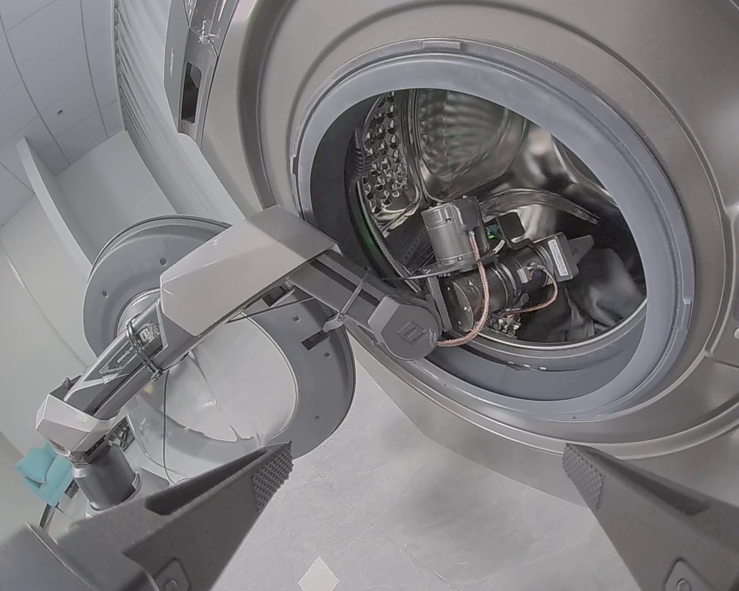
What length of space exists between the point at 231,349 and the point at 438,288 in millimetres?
278

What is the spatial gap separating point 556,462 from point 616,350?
7.15 inches

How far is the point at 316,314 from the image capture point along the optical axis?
359 millimetres

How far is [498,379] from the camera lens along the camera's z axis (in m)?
0.29

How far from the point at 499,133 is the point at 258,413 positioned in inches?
21.57

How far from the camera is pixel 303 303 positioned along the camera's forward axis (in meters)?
0.35

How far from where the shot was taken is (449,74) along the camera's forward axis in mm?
101

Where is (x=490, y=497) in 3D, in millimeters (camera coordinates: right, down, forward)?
(214, 382, 438)

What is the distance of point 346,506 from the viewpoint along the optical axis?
23.49 inches

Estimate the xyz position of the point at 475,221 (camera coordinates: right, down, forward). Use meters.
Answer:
(0.091, -0.065, 0.237)

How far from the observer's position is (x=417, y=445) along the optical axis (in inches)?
24.97

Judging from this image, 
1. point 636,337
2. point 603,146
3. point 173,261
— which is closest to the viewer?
point 603,146

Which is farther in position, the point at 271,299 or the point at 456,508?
the point at 456,508

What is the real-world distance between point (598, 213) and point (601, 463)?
400 mm

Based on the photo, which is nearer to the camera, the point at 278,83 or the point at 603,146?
the point at 603,146

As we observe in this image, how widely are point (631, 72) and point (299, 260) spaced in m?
0.23

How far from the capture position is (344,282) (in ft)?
0.80

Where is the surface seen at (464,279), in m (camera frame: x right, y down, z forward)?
(0.085, -0.015, 0.249)

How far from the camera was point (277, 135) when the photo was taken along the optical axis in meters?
0.23

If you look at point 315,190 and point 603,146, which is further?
point 315,190

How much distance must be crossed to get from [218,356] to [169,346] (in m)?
0.14

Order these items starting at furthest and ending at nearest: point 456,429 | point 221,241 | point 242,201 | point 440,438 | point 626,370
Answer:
point 440,438 → point 456,429 → point 242,201 → point 221,241 → point 626,370

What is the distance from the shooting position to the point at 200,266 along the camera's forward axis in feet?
0.73
